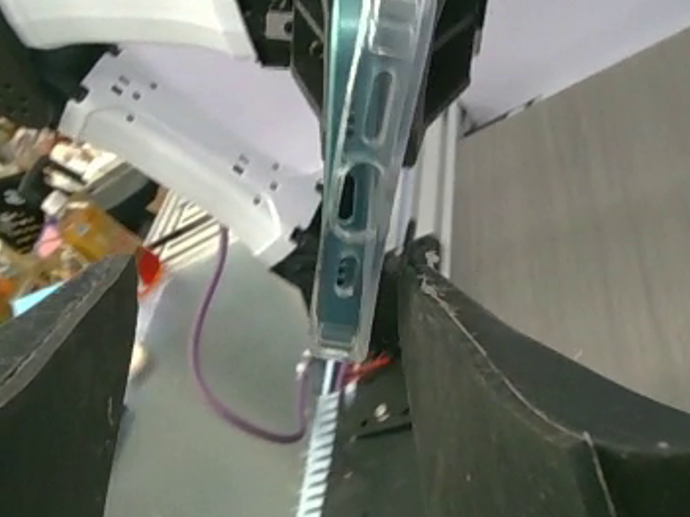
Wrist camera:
### What is the depth value of the spot at (273, 198), in mm?
557

### what depth is the spot at (2, 81) at
Report lengths in mm.
483

### Tell which is farther away: the spot at (236, 91) or the spot at (689, 228).
spot at (236, 91)

### Distance from camera: which is greater, the spot at (79, 328) or the spot at (151, 329)?
spot at (151, 329)

### Find the real distance, not the image one, between the spot at (79, 328) and the spot at (136, 365). Report lengths in mm.
844

